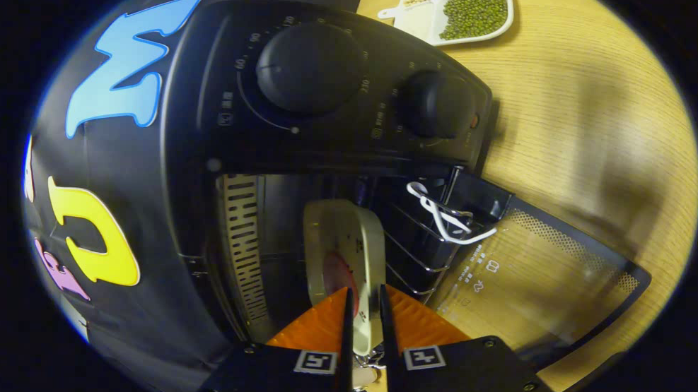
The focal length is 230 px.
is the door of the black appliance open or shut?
it's open
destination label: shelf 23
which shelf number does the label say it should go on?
shelf 23
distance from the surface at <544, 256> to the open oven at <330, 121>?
16.0 cm
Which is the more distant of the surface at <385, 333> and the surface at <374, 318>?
The surface at <374, 318>
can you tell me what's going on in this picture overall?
a gripper with orange fingers is reaching into a small black oven on a light wood surface, with a pale dish between its fingers. a white dish of green beans sits nearby, and colourful letters stand out against a dark backdrop on the other side.
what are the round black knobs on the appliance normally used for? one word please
adjusting
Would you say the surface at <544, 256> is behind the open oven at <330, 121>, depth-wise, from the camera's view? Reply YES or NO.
YES
